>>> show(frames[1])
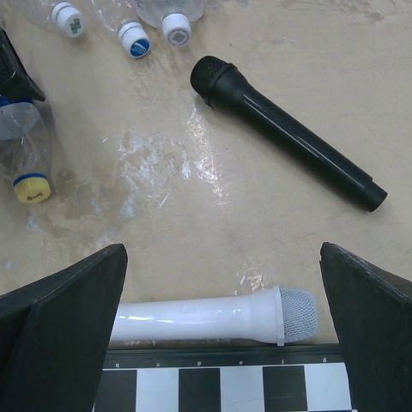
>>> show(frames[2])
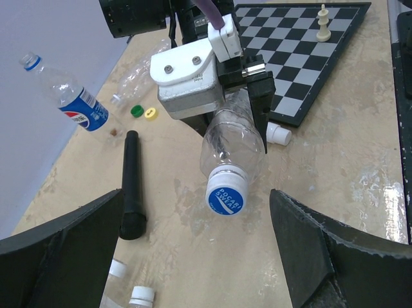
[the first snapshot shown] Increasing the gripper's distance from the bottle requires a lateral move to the right.
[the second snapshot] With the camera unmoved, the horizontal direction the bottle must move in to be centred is right.
